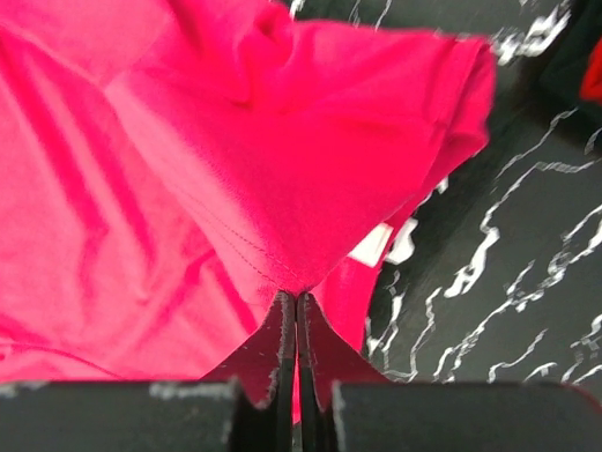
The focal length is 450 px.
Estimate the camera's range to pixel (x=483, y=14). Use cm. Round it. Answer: 27 cm
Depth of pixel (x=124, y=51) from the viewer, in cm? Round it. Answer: 26 cm
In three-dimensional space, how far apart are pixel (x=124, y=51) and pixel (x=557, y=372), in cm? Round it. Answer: 34 cm
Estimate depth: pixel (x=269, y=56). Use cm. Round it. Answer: 26 cm
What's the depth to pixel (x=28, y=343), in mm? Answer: 331 mm
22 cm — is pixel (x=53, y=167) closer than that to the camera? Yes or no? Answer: no
